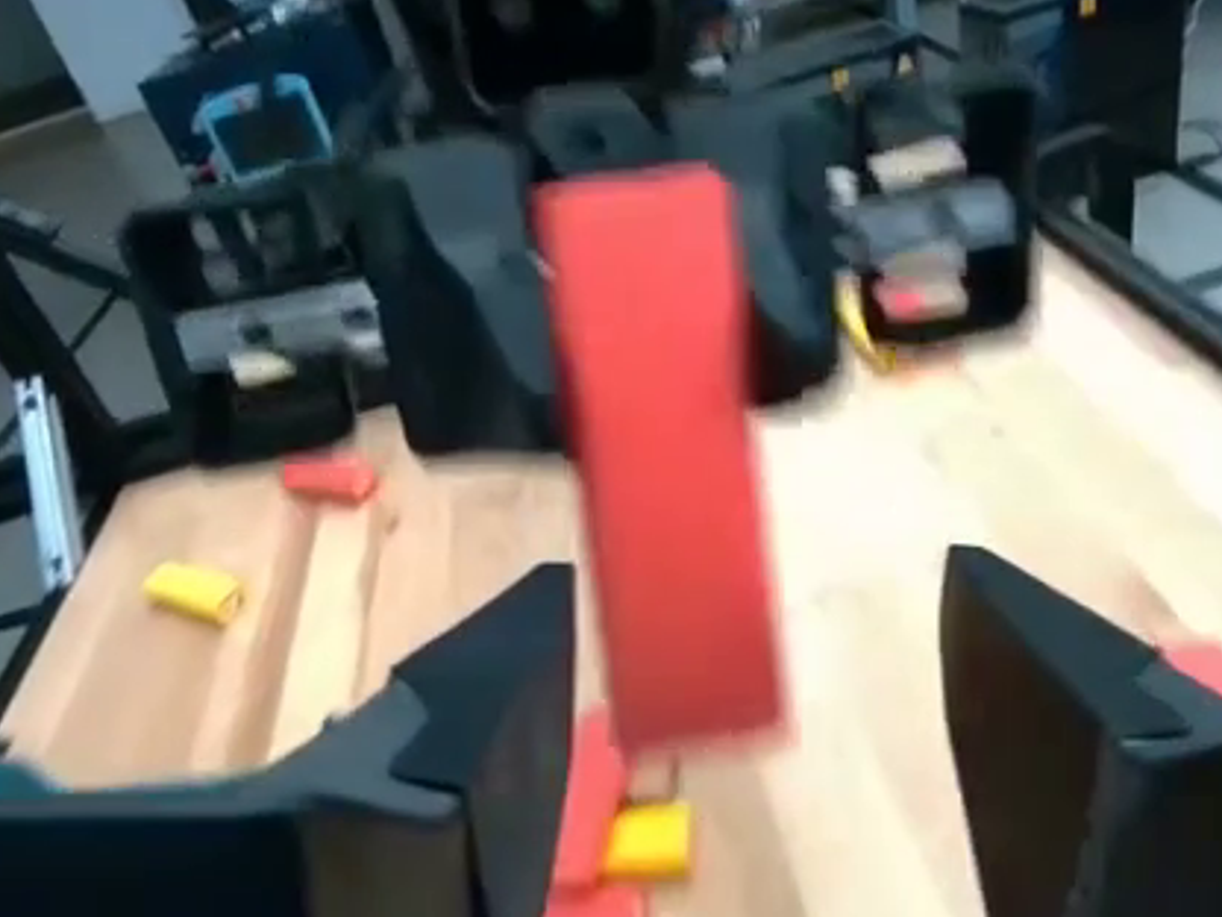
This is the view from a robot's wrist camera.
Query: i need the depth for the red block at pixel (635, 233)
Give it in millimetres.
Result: 109
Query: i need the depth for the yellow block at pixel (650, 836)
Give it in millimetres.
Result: 364
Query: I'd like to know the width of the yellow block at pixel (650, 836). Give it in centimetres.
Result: 3.0
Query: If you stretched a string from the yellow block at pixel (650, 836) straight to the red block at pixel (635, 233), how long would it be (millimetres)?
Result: 310
